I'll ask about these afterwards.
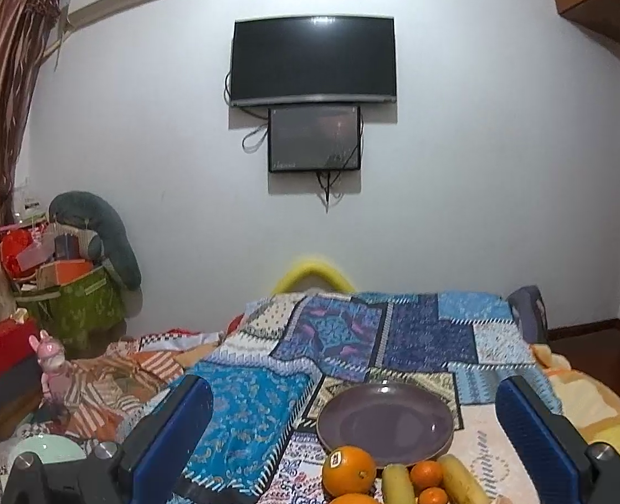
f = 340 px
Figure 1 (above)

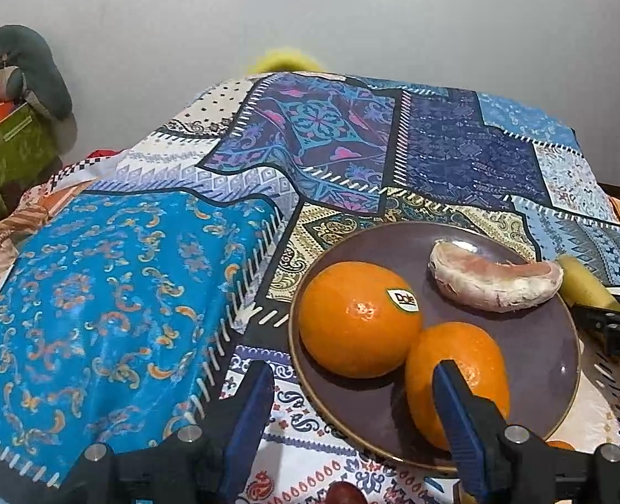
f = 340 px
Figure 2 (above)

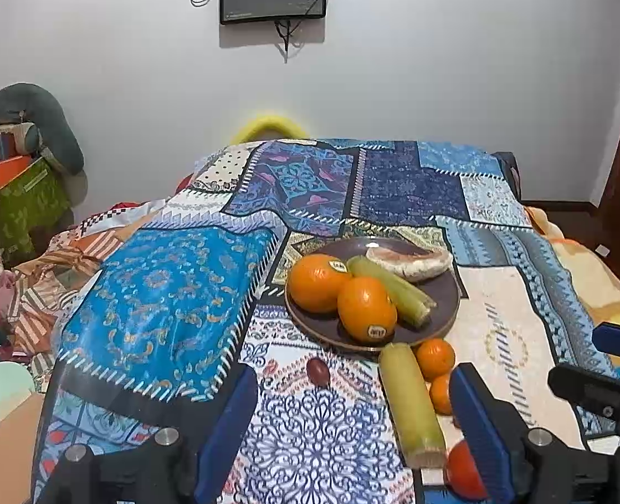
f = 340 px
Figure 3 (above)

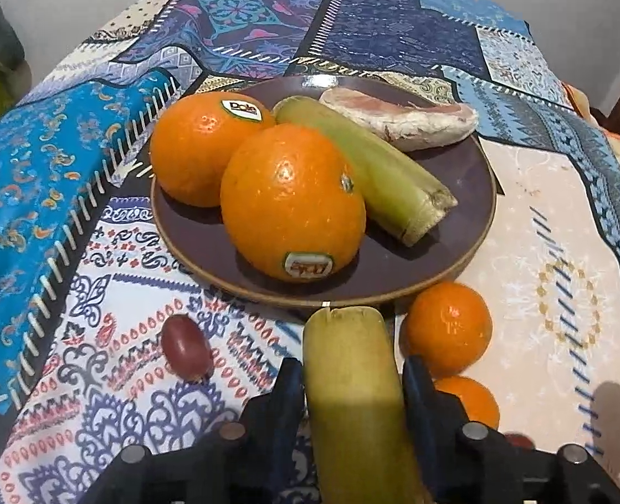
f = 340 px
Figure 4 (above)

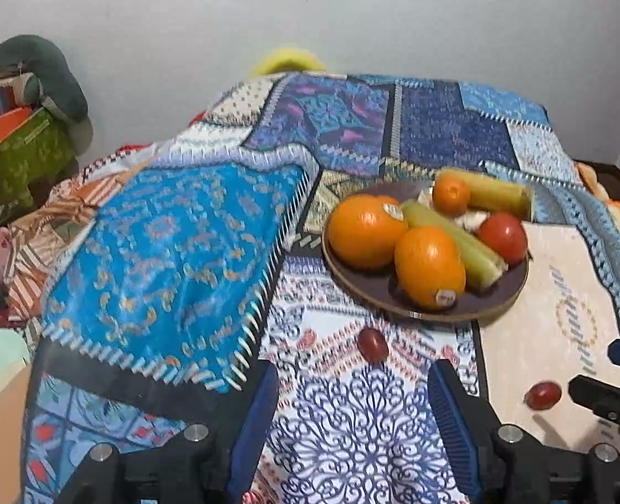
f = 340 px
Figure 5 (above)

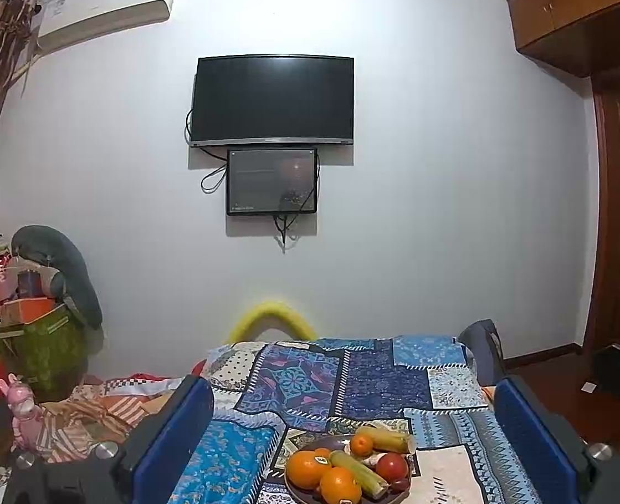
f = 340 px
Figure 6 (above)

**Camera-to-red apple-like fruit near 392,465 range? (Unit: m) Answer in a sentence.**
In camera coordinates, the red apple-like fruit near 392,465 has a depth of 0.41 m.

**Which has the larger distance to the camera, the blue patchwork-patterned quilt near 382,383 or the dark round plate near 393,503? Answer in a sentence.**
Between the blue patchwork-patterned quilt near 382,383 and the dark round plate near 393,503, the more distant from the lens is the blue patchwork-patterned quilt.

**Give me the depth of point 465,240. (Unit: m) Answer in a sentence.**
Point 465,240 sits 1.66 m from the camera.

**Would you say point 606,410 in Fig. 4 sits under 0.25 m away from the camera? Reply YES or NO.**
YES.

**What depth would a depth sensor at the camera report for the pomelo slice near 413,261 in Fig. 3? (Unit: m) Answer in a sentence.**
Relative to the camera, the pomelo slice near 413,261 in Fig. 3 sits at a depth of 0.38 m.

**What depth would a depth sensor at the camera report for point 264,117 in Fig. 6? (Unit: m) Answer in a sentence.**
The range from the camera to point 264,117 in Fig. 6 is 1.41 m.

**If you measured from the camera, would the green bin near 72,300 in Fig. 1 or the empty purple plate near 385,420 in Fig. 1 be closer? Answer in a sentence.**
The green bin near 72,300 in Fig. 1 and the empty purple plate near 385,420 in Fig. 1 differ in depth, and the closer of them is the empty purple plate.

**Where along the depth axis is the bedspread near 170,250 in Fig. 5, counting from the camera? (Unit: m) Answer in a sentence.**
The camera is separated from the bedspread near 170,250 in Fig. 5 by 0.28 m.

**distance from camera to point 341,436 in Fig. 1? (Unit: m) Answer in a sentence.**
The image puts point 341,436 in Fig. 1 at a depth of 0.42 m.

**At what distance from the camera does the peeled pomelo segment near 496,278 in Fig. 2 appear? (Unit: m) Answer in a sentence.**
Looking through the camera, the peeled pomelo segment near 496,278 in Fig. 2 is about 0.21 m away.

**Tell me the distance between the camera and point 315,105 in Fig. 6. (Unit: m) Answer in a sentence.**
Along the camera's viewing axis, point 315,105 in Fig. 6 is 1.43 m out.

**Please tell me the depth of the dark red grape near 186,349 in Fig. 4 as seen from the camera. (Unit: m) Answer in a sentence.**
From where the picture was taken, the dark red grape near 186,349 in Fig. 4 is about 0.12 m away.

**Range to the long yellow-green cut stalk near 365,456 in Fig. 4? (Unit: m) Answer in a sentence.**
The long yellow-green cut stalk near 365,456 in Fig. 4 is at a depth of 0.08 m.

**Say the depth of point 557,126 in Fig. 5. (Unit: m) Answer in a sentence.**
Point 557,126 in Fig. 5 is at a depth of 1.40 m.

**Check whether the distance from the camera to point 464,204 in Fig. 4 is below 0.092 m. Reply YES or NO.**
NO.

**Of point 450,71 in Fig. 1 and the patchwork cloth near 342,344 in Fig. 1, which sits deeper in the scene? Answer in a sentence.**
Between point 450,71 in Fig. 1 and the patchwork cloth near 342,344 in Fig. 1, the one lying at greater depth is point 450,71 in Fig. 1.

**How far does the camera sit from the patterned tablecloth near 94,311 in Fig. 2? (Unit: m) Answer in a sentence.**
Looking through the camera, the patterned tablecloth near 94,311 in Fig. 2 is about 0.18 m away.

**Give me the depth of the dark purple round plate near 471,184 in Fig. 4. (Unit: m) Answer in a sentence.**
The depth at the dark purple round plate near 471,184 in Fig. 4 is 0.17 m.

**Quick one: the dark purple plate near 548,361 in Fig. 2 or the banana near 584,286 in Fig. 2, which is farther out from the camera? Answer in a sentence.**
Of the banana near 584,286 in Fig. 2 and the dark purple plate near 548,361 in Fig. 2, the camera is farther from the banana.

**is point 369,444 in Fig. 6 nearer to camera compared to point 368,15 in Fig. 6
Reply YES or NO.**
YES.

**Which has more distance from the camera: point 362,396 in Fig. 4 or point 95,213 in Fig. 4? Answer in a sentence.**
Between point 95,213 in Fig. 4 and point 362,396 in Fig. 4, the object deeper in the scene is point 95,213 in Fig. 4.

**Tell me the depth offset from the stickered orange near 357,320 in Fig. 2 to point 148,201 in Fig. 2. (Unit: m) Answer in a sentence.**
The range offset of point 148,201 in Fig. 2 beyond the stickered orange near 357,320 in Fig. 2 is 0.12 m.

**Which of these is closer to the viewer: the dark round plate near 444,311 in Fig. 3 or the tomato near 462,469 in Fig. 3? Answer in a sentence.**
Of the dark round plate near 444,311 in Fig. 3 and the tomato near 462,469 in Fig. 3, the lower depth value goes to the tomato.

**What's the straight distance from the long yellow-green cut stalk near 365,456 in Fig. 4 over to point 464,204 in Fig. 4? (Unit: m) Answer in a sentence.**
Point 464,204 in Fig. 4 lies at a distance from the long yellow-green cut stalk near 365,456 in Fig. 4 of about 0.14 m.

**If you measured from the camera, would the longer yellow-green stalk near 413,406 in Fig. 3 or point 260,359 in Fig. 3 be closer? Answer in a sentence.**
The nearer to the camera, of the longer yellow-green stalk near 413,406 in Fig. 3 and point 260,359 in Fig. 3, is the longer yellow-green stalk near 413,406 in Fig. 3.

